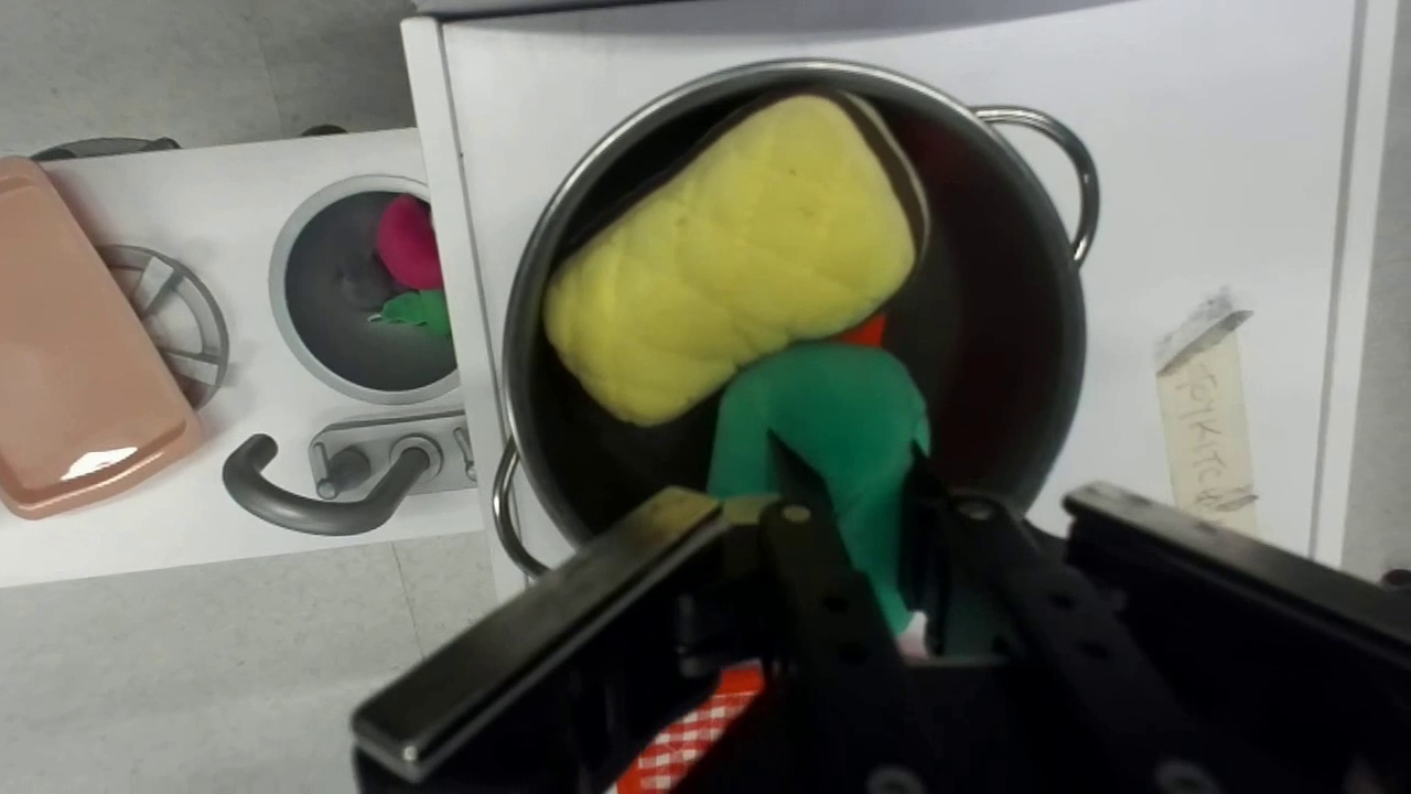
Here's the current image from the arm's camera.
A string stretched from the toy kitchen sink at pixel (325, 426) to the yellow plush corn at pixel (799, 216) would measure 53 centimetres.
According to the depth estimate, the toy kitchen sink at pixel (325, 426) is 59 centimetres from the camera.
